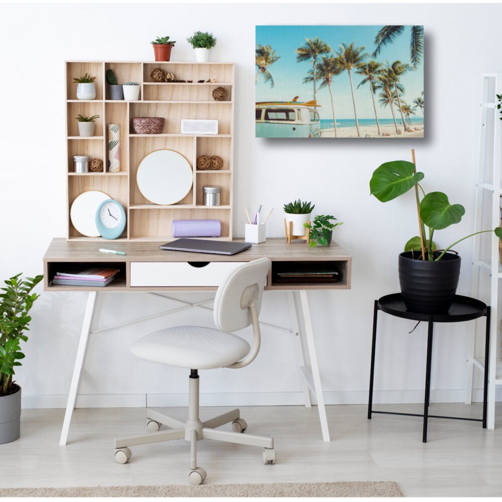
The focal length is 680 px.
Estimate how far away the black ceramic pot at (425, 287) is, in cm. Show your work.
Edges: (436, 251), (436, 314)
Physical span across the view ≈ 27.5 cm
Span in pixels = 314 − 251 = 63 px
Depth = focal length × physical span / span in pixels = 680 × 27.5 / 63 = 296.8 cm
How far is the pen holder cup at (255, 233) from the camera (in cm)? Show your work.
Edges: (244, 233), (265, 233)
Physical span across the view ≈ 9.6 cm
Span in pixels = 265 − 244 = 21 px
Depth = focal length × physical span / span in pixels = 680 × 9.6 / 21 = 310.9 cm
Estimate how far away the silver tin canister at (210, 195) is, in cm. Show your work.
Edges: (211, 186), (211, 206)
Physical span across the view ≈ 9.4 cm
Span in pixels = 206 − 186 = 20 px
Depth = focal length × physical span / span in pixels = 680 × 9.4 / 20 = 319.6 cm
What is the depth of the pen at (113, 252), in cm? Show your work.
Edges: (98, 250), (125, 253)
Physical span across the view ≈ 11.2 cm
Span in pixels = √((125 − 98)² + (253 − 250)²) = 27 px
Depth = focal length × physical span / span in pixels = 680 × 11.2 / 27 = 282.1 cm
